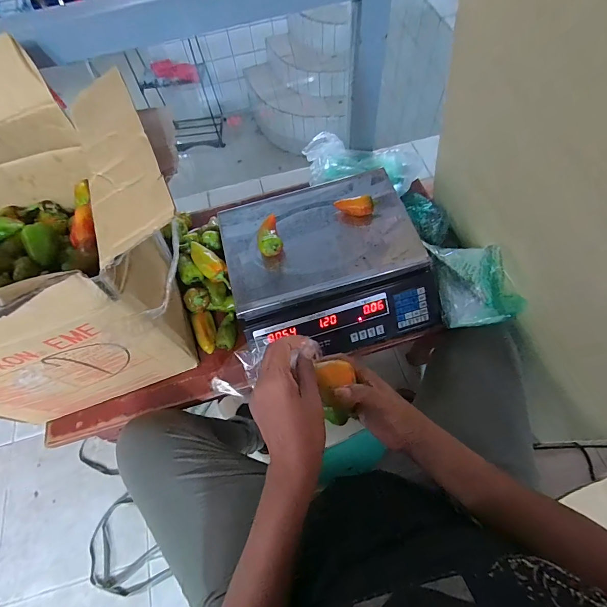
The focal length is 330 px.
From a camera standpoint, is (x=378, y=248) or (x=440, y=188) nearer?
(x=378, y=248)

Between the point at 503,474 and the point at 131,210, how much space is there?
0.494 m

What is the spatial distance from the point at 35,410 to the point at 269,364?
46.3cm

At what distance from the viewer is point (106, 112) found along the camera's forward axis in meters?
0.418

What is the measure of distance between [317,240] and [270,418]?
357 millimetres

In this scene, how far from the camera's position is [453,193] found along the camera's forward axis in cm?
63.4

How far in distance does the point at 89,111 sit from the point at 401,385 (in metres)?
0.951

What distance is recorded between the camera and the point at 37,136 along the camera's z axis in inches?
19.33

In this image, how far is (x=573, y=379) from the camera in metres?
0.474

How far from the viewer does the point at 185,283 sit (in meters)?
0.630

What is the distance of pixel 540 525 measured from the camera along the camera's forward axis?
0.323 metres

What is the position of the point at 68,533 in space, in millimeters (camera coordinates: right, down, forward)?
(-635, 623, 904)

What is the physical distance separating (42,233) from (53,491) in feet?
2.685

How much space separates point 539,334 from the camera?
0.521m

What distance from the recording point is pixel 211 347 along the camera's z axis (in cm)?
63.0

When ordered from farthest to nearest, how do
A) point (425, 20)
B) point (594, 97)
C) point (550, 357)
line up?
1. point (425, 20)
2. point (550, 357)
3. point (594, 97)

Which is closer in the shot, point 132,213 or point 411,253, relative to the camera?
point 132,213

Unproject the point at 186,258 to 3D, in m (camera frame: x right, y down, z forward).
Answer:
(-0.222, -0.085, 0.633)

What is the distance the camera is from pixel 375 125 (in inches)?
28.69

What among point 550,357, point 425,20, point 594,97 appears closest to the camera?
point 594,97

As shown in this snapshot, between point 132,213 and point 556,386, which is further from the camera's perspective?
point 556,386

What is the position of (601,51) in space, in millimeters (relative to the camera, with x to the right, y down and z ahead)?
(251, -212, 282)

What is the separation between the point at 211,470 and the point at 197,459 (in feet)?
0.088
